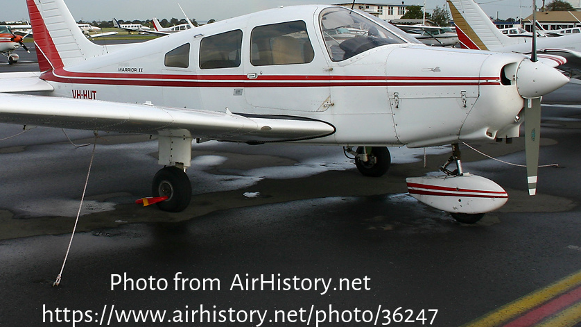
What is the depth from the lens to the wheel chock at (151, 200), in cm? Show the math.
Opposite edges: (135, 203), (168, 197)
Real size parallel to the image plane: about 34.5 cm
Size in pixels = sqrt((168 - 135)^2 + (203 - 197)^2) = 34 px
Focal length: about 530 px
Distance = focal length * real size / size in pixels = 530 * 34.5 / 34 = 537.8 cm
